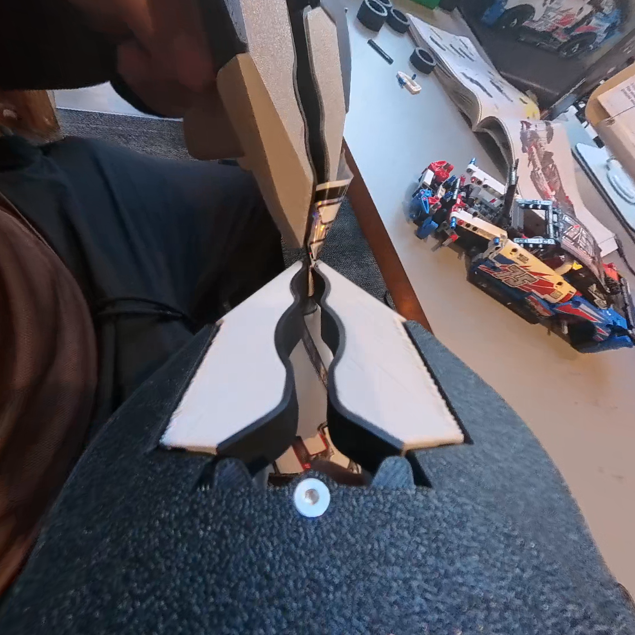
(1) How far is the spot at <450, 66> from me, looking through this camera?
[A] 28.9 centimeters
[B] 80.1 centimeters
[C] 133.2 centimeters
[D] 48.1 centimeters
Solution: D
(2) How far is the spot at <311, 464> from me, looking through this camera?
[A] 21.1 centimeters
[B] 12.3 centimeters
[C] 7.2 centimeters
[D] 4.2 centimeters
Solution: A
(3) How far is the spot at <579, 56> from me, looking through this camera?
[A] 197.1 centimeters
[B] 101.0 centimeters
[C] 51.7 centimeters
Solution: C
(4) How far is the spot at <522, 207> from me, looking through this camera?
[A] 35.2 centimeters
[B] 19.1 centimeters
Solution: A
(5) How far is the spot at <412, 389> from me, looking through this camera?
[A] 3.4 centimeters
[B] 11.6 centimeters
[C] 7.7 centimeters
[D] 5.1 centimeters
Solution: C
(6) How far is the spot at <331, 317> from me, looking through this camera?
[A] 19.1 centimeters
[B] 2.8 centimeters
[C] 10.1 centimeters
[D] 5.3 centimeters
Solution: C
